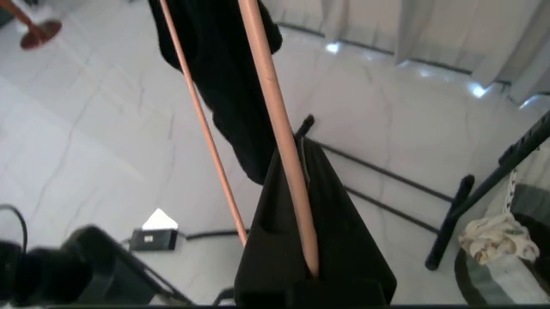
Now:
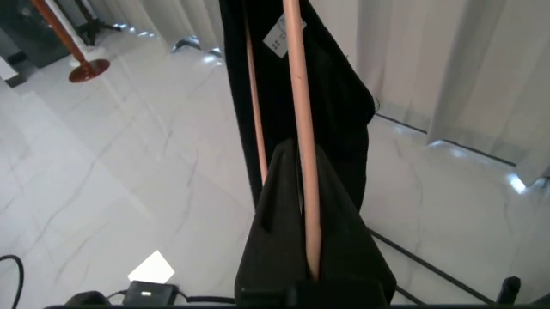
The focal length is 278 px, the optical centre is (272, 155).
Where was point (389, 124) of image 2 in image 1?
[358, 51]
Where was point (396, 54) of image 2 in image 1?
out of view
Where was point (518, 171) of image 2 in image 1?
[476, 78]
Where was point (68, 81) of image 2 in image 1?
[20, 50]
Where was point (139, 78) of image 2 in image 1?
[98, 36]
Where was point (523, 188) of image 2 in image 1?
[482, 94]
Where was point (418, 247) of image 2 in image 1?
[389, 163]
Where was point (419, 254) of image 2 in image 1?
[389, 168]
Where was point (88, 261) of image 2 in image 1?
[89, 221]
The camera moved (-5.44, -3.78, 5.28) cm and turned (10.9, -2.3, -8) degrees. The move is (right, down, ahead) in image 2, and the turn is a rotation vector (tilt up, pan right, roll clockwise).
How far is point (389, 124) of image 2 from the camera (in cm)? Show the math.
Same point in image 1: (358, 51)
Lens distortion: small
With the camera's turn undone = (358, 51) rotated by (-10.9, 2.3, 8) degrees = (376, 120)
Shift in x = 376 − 389 = -13 px
Pixels from centre = 376 − 272 = 104 px
Depth = (focal length × move right − pixels from centre × move ahead) ÷ shift = (278 × (-5.44) − 104 × 5.28) ÷ (-13) = (-1512.32 − 549.12) ÷ (-13) = -2061.44 ÷ (-13) = 158.6 cm
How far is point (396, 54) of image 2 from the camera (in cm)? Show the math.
Same point in image 1: out of view, so can't triangulate
Estimated depth ≈ 133.8 cm
